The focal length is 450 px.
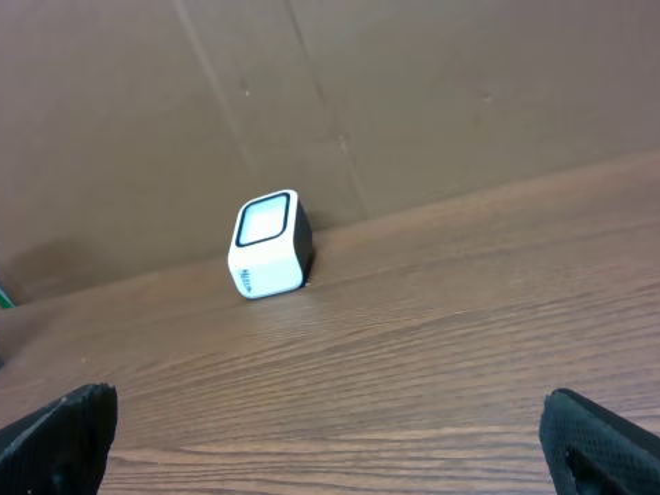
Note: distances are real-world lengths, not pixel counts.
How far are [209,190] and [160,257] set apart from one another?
0.597ft

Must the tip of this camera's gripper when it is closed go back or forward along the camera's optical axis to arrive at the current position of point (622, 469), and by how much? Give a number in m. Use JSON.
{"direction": "back", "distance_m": 0.025}

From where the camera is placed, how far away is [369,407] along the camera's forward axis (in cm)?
33.8

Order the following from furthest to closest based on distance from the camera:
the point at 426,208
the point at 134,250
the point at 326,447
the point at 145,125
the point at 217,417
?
the point at 134,250 > the point at 145,125 > the point at 426,208 > the point at 217,417 > the point at 326,447

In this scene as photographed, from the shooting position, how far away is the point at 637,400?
26.4 centimetres

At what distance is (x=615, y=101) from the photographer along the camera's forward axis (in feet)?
1.662

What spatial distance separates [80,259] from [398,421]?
2.434ft

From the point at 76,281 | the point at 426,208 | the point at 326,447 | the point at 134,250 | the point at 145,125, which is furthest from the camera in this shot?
the point at 76,281

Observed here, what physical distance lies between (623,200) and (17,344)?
88.1 cm

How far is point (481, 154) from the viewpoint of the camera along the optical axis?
22.48 inches

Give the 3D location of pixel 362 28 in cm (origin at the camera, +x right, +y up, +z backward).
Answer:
(3.9, 26.1, -52.8)

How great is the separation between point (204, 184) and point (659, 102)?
23.71 inches

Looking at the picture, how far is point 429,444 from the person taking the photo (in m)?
0.291

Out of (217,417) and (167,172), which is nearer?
(217,417)

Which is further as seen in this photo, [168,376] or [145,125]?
[145,125]

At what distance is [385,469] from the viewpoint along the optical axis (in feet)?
0.944

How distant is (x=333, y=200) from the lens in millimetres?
653

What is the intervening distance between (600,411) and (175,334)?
1.776 ft

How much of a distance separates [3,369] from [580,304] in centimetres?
75.9

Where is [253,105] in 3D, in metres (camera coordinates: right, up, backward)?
(-0.104, 0.194, -0.607)

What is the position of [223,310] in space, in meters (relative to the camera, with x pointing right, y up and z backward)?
(-0.134, -0.079, -0.564)

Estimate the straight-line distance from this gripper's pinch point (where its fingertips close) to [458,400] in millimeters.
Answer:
247

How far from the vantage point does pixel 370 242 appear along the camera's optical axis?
576mm

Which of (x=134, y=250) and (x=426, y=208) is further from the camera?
(x=134, y=250)

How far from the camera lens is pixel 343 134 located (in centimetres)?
60.0

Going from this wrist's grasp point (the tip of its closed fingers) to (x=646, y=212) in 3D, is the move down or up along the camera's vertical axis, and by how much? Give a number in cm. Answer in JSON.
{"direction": "up", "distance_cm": 6.8}

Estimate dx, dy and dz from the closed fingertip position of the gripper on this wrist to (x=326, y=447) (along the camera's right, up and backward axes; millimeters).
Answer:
(-2, -109, -225)
